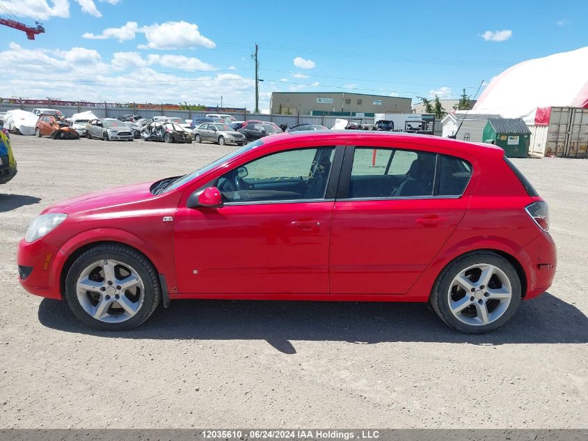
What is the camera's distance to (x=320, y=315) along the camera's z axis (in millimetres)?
3930

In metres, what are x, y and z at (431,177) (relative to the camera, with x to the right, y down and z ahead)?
(1.13, -0.35, 3.54)

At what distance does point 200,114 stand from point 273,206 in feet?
182

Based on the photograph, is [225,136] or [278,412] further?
[225,136]

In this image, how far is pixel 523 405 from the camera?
107 inches

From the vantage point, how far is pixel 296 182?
371 cm

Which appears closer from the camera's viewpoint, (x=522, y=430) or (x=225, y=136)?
(x=522, y=430)

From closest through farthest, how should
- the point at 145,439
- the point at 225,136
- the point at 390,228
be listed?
1. the point at 145,439
2. the point at 390,228
3. the point at 225,136

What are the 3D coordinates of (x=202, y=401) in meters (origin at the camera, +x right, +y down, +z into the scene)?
(-0.58, 1.14, 2.73)

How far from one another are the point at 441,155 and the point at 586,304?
227 cm

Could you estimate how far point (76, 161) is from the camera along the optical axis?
639 inches

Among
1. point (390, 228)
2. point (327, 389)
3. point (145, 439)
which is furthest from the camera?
point (390, 228)

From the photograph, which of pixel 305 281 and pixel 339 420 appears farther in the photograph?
pixel 305 281

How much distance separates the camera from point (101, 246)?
11.1ft

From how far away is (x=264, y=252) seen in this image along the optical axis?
134 inches

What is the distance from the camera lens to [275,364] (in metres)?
3.14

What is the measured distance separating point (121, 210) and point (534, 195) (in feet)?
11.0

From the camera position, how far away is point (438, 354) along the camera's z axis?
3312 millimetres

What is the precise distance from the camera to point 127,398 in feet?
8.96

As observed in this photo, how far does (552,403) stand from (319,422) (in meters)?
1.52

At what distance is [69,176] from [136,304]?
10197mm

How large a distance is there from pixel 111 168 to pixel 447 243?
43.0ft

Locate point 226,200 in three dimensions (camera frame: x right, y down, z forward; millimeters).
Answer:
(-545, -163, 3484)
